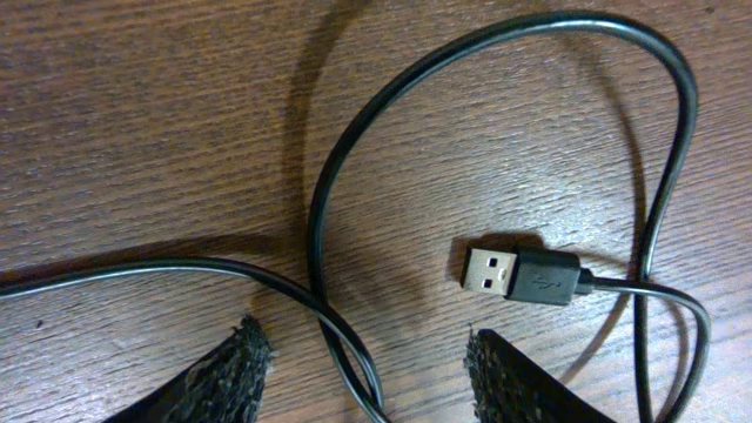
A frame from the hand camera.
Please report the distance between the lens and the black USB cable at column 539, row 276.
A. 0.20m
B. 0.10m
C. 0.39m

B.

